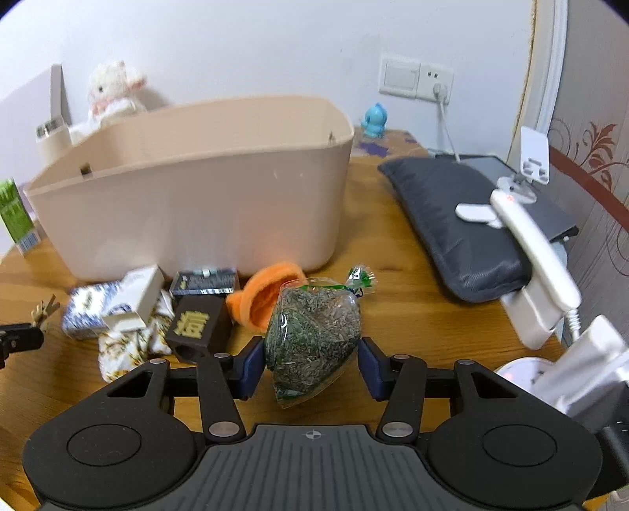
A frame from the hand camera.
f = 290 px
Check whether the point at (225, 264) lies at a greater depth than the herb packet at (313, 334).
Yes.

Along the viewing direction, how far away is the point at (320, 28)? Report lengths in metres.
0.438 metres.

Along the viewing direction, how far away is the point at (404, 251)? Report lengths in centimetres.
28.1 centimetres.

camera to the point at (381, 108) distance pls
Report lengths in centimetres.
49.9 centimetres.

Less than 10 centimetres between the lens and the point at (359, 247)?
No.

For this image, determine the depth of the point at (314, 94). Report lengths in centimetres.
54.5 centimetres.

